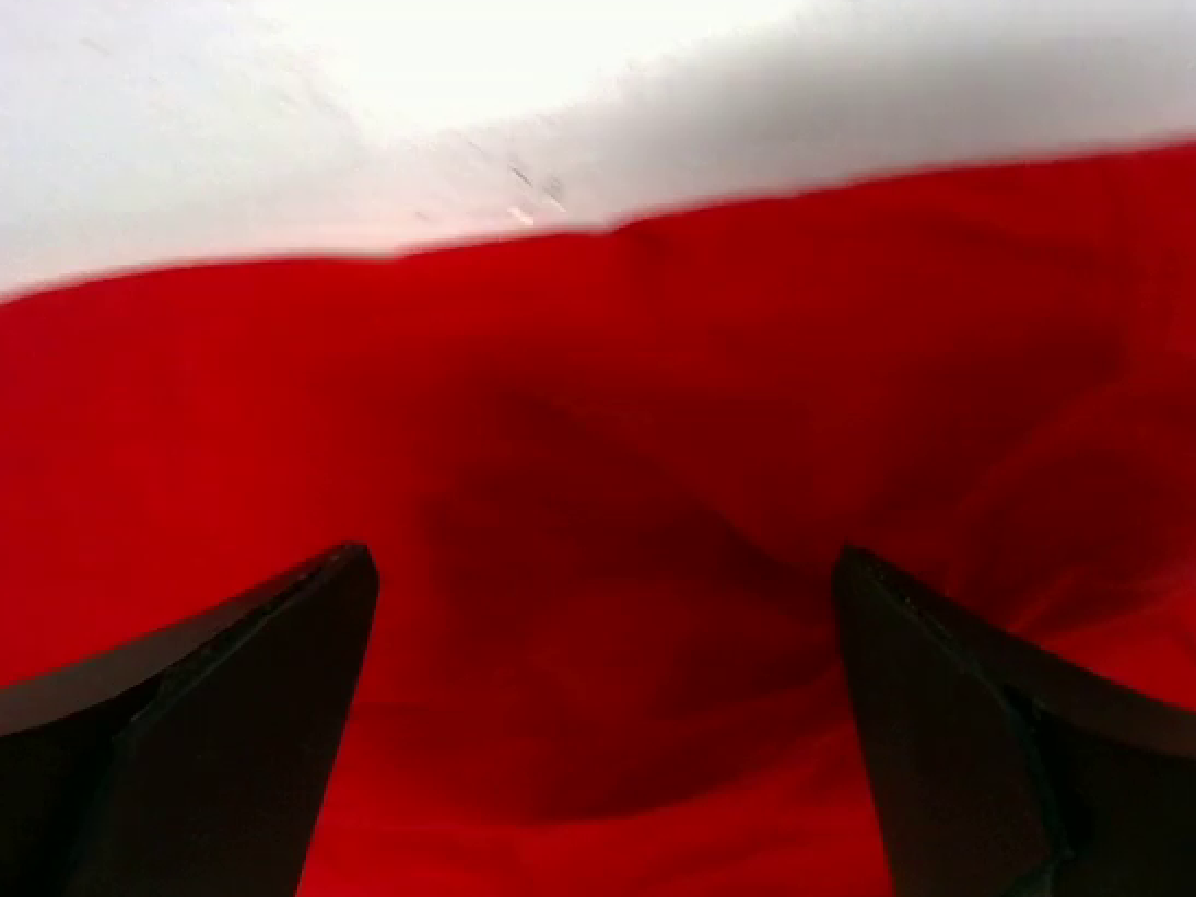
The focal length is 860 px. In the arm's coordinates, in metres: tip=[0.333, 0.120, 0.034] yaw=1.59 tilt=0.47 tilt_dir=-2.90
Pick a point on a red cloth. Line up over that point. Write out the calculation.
Red cloth: at (602, 451)
Where the gripper would land: (619, 510)
Gap right in the image ≈ -0.003 m
Gap up in the image ≈ 0.012 m
Image right, in the arm's axes = (cos(yaw), sin(yaw)) = (cos(1.59), sin(1.59)) = (-0.019, 1.000)
Image up, in the arm's axes = (-sin(yaw), cos(yaw)) = (-1.000, -0.019)
Move = gap right · image right + gap up · image up = -0.003 · (-0.019, 1.000) + 0.012 · (-1.000, -0.019) = (-0.012, -0.003) m
Goal = tip + move = (0.333, 0.120) + (-0.012, -0.003) = (0.321, 0.117) m
Length of the move = √((-0.012)² + (-0.003)²) = 0.012 m
Already lined up (within 0.02 m)? 0.012 < 0.02, so yes
